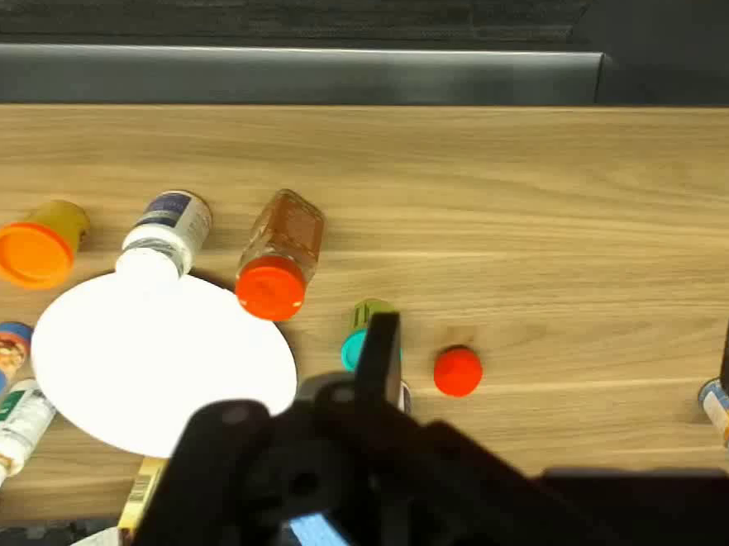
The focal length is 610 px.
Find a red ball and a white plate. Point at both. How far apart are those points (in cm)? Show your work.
Red ball: pixel (459, 371), depth ≈ 53.8 cm
White plate: pixel (144, 354), depth ≈ 53.9 cm
Offset across the image ≈ 28.1 cm
Depth offset = 53.9 - 53.8 = 0.1 cm
Straight-line distance = sqrt(offset across the image^2 + depth offset^2) = sqrt(28.1^2 + 0.1^2) = 28.1 cm
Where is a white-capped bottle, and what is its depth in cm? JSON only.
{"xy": [1, 449], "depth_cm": 48.2}
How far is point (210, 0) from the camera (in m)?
1.344
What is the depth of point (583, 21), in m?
1.394
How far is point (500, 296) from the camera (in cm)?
54.5
